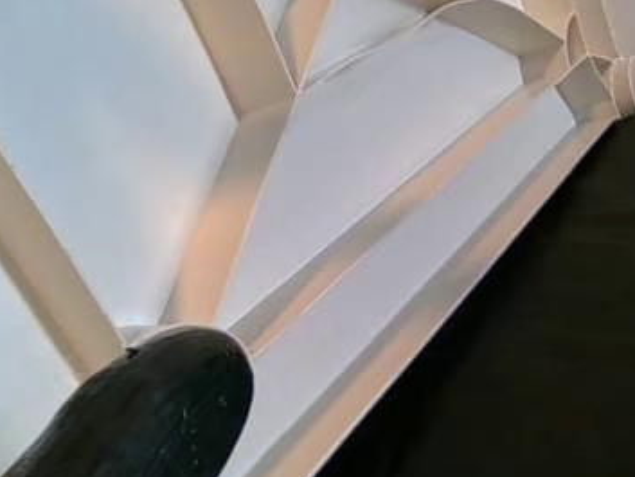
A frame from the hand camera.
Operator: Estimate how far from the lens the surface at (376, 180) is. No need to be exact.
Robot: Measured from the camera, the surface at (376, 180) is 14 inches away.
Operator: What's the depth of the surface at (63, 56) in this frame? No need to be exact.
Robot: The image puts the surface at (63, 56) at a depth of 10 inches.
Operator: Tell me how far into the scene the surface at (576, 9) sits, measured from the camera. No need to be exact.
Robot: The depth of the surface at (576, 9) is 21 inches.
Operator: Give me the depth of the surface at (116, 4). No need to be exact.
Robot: From the viewpoint of this photo, the surface at (116, 4) is 11 inches away.
